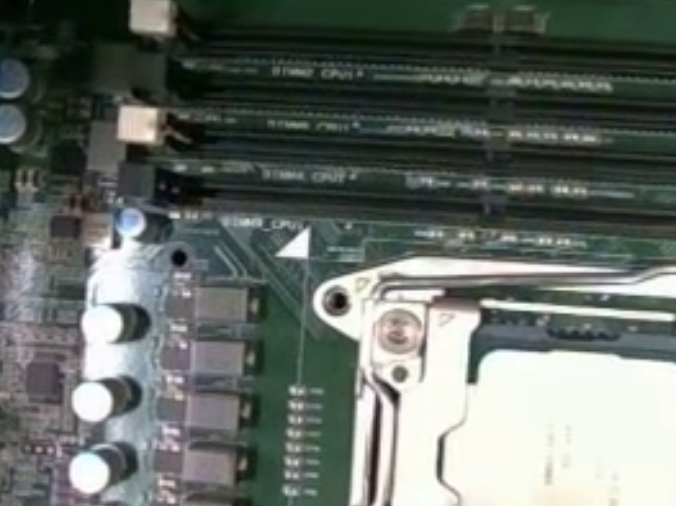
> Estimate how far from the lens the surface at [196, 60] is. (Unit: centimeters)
About 20.3 cm.
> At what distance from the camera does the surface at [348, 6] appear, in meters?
Roughly 0.202 m from the viewpoint.
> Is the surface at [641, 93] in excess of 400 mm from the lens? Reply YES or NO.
NO
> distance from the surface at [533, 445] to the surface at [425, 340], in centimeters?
roughly 2.8 cm
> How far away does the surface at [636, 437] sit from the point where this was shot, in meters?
Maybe 0.183 m.
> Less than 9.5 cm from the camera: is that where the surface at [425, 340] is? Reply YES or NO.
NO
